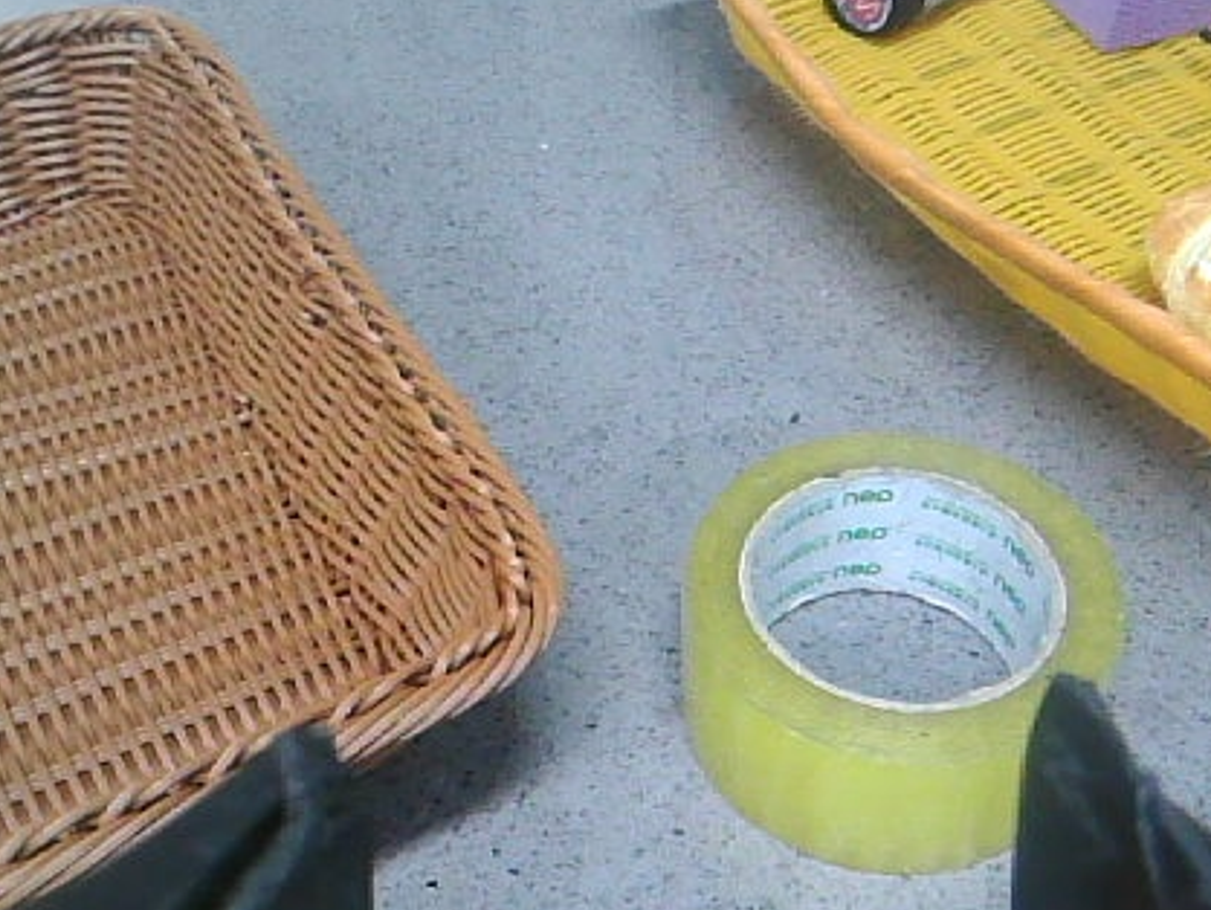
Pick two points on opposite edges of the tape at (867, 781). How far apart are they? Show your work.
Real span ≈ 11.6 cm
Edges: (772, 830), (986, 455)
Span in pixels = √((986 − 772)² + (830 − 455)²) = 432 px
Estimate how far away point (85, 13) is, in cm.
49.8
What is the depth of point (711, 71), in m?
0.62
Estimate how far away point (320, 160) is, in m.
0.57
